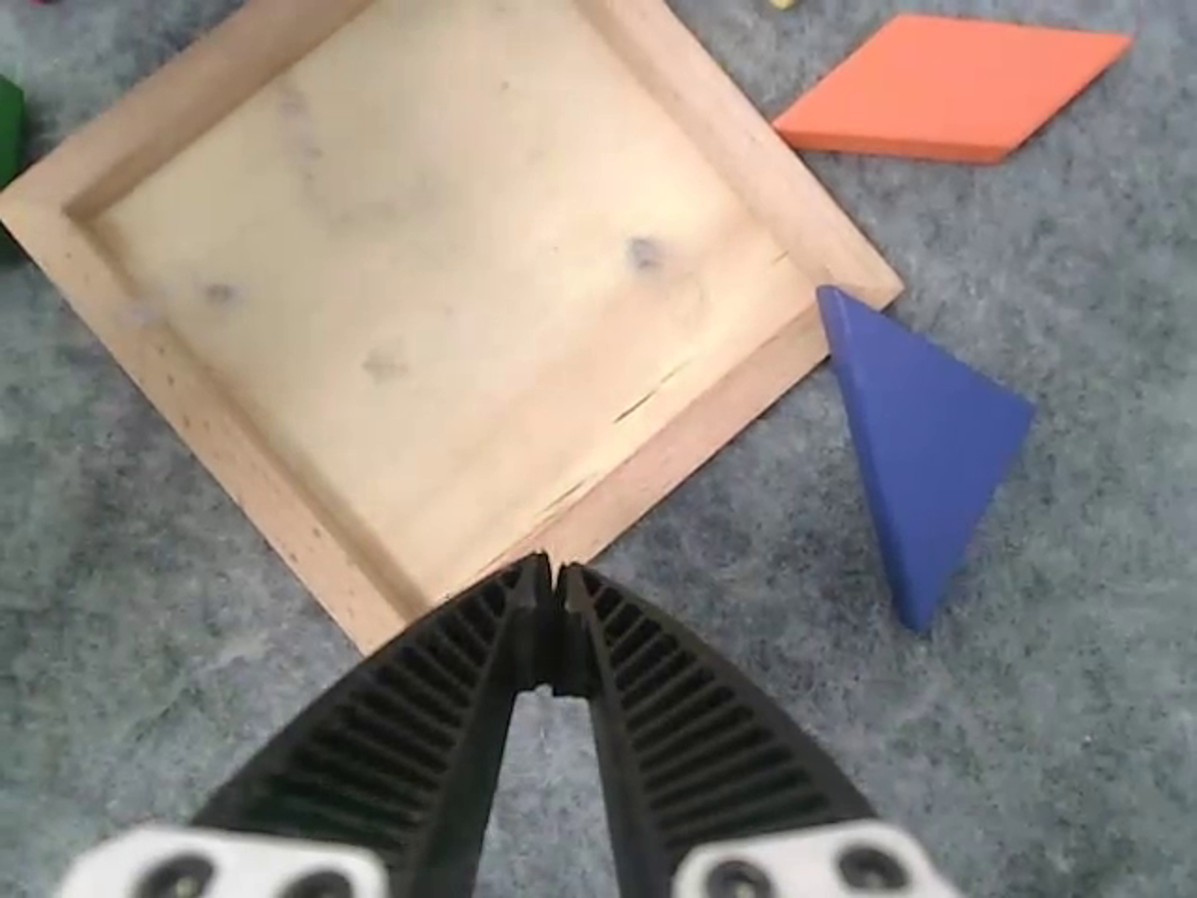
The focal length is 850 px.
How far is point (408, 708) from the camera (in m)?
0.096
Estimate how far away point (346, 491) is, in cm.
16.6
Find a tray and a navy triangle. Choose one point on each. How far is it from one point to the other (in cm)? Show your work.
Tray: pixel (752, 161), depth ≈ 17.0 cm
Navy triangle: pixel (917, 451), depth ≈ 16.1 cm
Gap in the image plane ≈ 6.5 cm
Depth gap = 17.0 - 16.1 = 0.9 cm
Straight-line distance = √(gap in the image plane² + depth gap²) = √(6.5² + 0.9²) = 6.6 cm
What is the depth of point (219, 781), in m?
0.165
